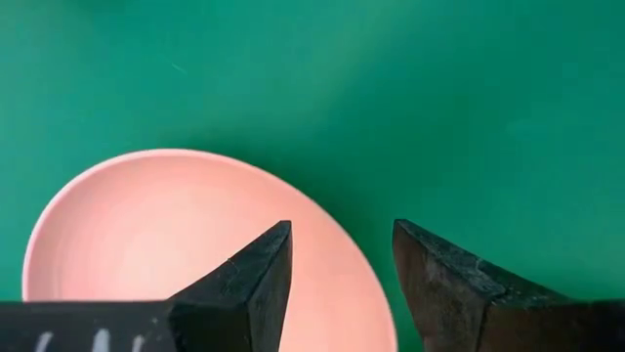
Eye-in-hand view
From the viewpoint of this photo, the pale pink plate @ (176,235) is 0.180 m away.
The spot at pixel (562,22) has a depth from the camera of 0.130 m.
Between the spot at pixel (433,177) and the spot at pixel (49,290), the one closer to the camera is the spot at pixel (433,177).
Of the two, the spot at pixel (15,150) and the spot at pixel (241,89), the farther is the spot at pixel (15,150).
From the look of it, the spot at pixel (351,268) is 0.165 m from the camera.
The spot at pixel (381,228) is at a depth of 0.165 m.
The Euclidean distance from the spot at pixel (241,89) to the pale pink plate @ (176,235) measures 0.090 m.
